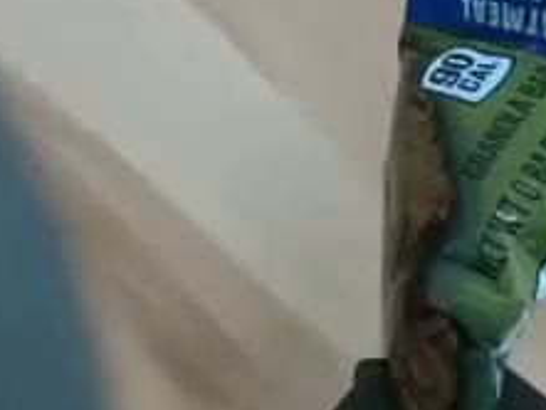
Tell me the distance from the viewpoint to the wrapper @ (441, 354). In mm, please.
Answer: 84
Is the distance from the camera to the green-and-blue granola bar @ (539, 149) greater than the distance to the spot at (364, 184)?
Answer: no
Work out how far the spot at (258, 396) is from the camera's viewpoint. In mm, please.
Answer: 173
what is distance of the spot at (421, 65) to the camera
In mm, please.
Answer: 94
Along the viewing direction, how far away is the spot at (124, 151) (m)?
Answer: 0.179
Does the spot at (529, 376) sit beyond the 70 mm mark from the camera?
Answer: yes
